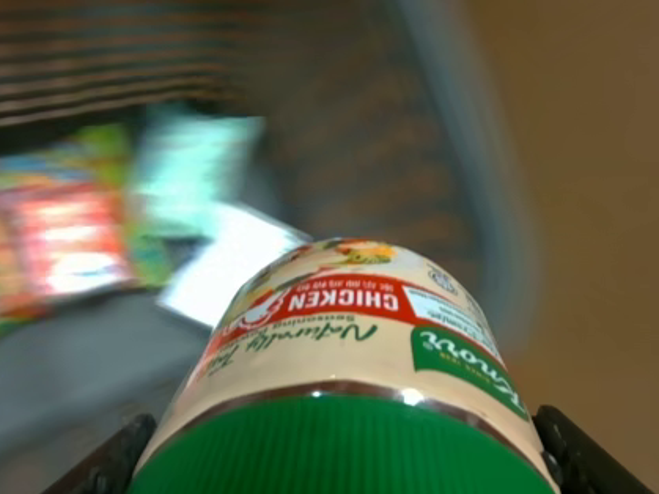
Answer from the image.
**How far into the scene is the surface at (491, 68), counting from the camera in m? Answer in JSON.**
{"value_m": 0.337}

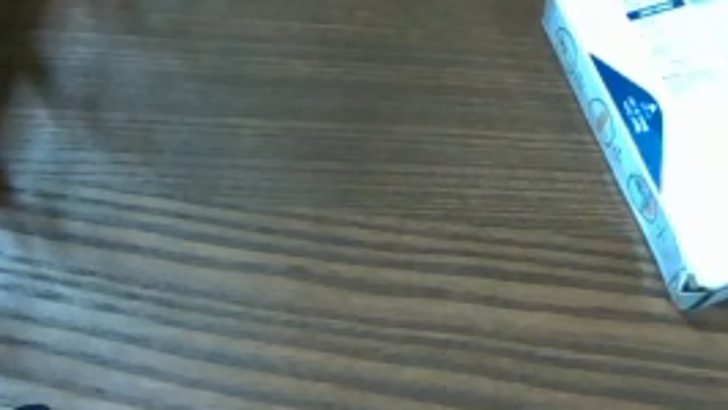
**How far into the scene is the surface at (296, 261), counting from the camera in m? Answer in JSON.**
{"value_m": 0.258}

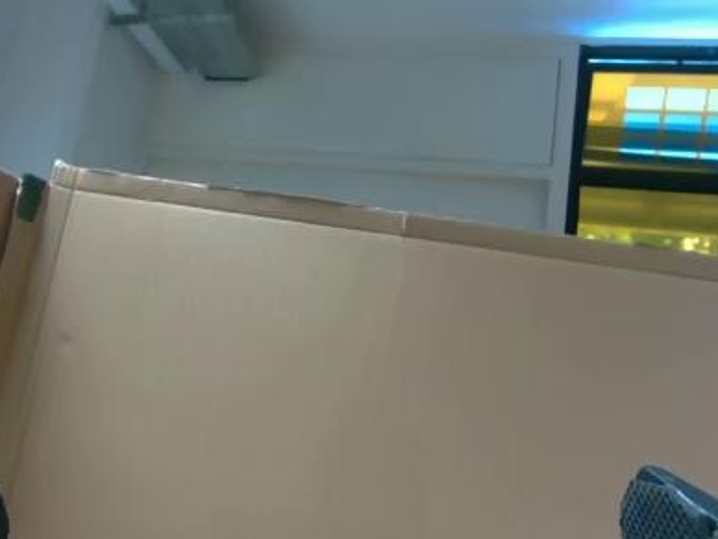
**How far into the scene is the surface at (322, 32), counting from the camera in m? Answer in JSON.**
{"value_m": 2.975}

